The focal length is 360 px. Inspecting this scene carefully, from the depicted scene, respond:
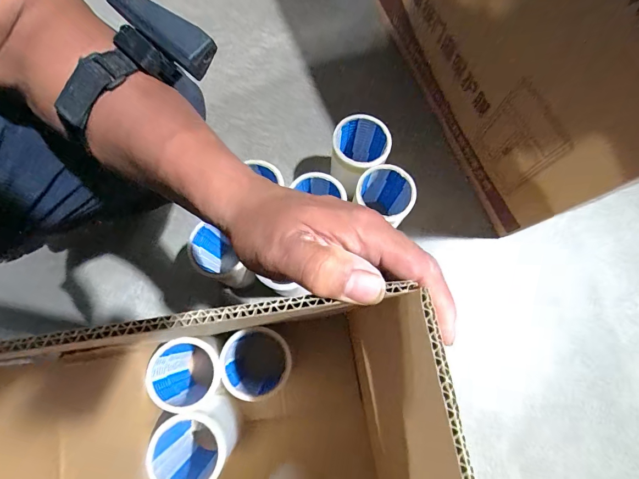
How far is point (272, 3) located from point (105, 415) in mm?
809

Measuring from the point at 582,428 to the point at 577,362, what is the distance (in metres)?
0.109

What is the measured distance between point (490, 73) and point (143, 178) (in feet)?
2.133

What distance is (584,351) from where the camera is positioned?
2.108 feet

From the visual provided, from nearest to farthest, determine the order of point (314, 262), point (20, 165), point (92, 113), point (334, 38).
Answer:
point (314, 262)
point (92, 113)
point (20, 165)
point (334, 38)

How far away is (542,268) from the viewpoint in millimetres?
656

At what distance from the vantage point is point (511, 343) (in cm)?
63.9

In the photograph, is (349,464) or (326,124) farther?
(326,124)

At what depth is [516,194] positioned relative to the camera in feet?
1.940

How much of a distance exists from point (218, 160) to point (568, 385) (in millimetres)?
715

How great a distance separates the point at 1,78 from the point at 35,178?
0.109 meters

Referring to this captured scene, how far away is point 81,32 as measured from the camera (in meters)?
0.240

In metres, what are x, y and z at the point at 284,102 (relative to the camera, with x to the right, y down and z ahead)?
(-0.070, -0.276, 0.716)

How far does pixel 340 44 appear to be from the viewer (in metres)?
0.803

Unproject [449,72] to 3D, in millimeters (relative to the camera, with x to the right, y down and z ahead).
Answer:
(235, -301, 643)

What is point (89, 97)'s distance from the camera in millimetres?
239

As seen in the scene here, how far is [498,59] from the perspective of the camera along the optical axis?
602 mm

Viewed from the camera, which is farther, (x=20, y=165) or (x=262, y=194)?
(x=20, y=165)

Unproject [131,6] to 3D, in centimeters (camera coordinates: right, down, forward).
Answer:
(-12.8, -15.8, 24.2)

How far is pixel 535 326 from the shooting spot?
2.132 feet

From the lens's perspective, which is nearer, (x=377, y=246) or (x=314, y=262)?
(x=314, y=262)

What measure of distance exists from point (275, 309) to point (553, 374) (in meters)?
0.666

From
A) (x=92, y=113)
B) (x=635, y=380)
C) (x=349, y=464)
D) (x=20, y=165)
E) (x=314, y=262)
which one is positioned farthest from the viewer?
(x=635, y=380)
